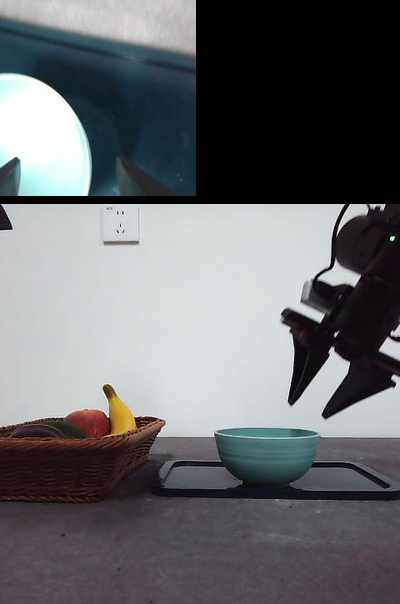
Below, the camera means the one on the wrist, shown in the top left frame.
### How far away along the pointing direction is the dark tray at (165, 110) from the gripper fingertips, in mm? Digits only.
72

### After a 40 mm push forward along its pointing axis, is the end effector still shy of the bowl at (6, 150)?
yes

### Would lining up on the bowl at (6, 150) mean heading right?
no

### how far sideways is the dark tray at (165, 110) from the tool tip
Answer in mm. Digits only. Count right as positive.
72

